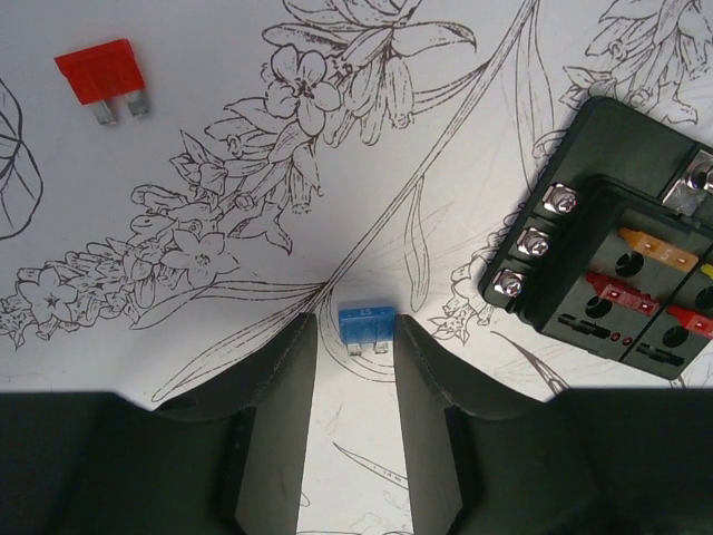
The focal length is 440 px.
How far into the scene is point (x=69, y=201), counting from the camera? Tell me briefly.
Measured from the camera, point (x=69, y=201) is 131 millimeters away.
what is distance of point (x=603, y=161) to the camera
Tell me briefly.
Along the camera's viewing axis, point (x=603, y=161) is 129 millimeters out.
need distance point (x=339, y=245) to point (x=367, y=129)
Tell me briefly.
Between point (x=339, y=245) and point (x=367, y=129), the distance is 37 millimeters.
